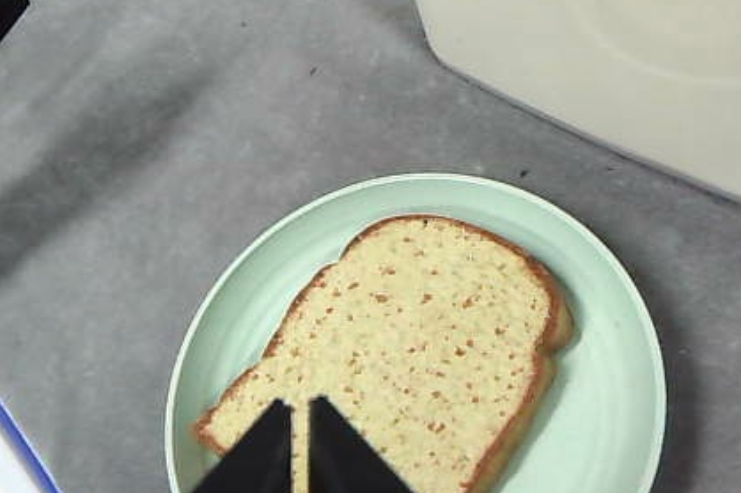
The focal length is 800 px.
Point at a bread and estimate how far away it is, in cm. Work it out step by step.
Pixel: (429, 330)
Edge pixels: (296, 296), (507, 454)
Apparent size = √((507 − 296)² + (454 − 296)²) = 264 px
True size ≈ 11.1 cm
Distance from the camera = focal length × true size / apparent size = 800 × 11.1 / 264 = 33.6 cm
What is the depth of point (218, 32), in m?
0.510
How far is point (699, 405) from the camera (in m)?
0.296
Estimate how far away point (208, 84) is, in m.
0.488
